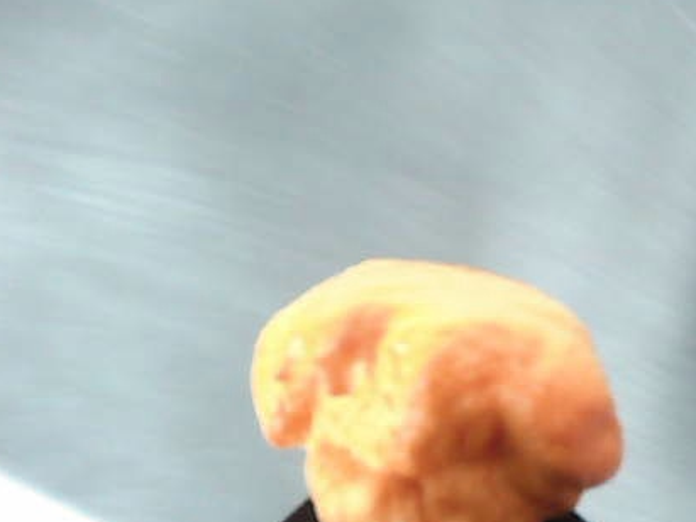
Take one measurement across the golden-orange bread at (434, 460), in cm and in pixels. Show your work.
Real size ≈ 3.7 cm
Edges: (320, 521), (603, 371)
Apparent size = sqrt((603 - 320)^2 + (521 - 371)^2) = 320 px
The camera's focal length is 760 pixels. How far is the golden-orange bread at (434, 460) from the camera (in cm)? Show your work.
Distance = focal length * real size / apparent size = 760 * 3.7 / 320 = 8.8 cm
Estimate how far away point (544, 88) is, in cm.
27.3
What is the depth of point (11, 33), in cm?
39.1
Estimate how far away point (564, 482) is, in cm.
8.5
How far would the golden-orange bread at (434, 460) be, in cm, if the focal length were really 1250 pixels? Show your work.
Distance = focal length * real size / apparent size = 1250 * 3.7 / 320 = 14.5 cm
